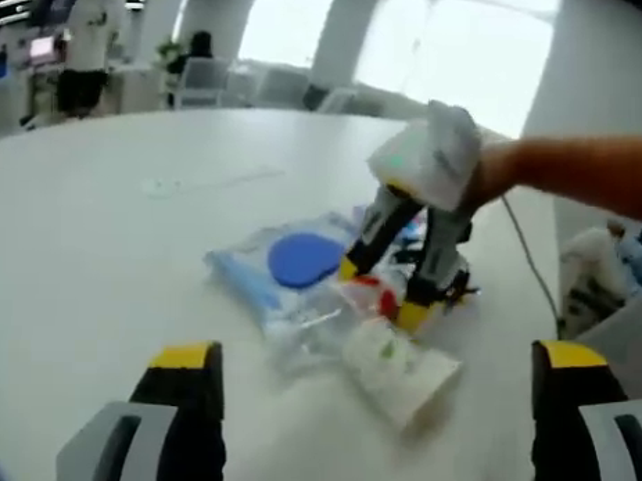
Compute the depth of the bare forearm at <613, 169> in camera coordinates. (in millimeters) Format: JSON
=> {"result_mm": 143}
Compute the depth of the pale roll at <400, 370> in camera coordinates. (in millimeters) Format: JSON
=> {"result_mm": 204}
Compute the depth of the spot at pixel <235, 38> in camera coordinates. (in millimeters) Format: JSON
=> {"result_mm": 3780}
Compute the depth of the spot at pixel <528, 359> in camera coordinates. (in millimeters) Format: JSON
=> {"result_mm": 261}
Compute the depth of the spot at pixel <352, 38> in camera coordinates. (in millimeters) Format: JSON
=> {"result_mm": 2586}
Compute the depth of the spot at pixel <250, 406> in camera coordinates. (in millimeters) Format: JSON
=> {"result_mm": 191}
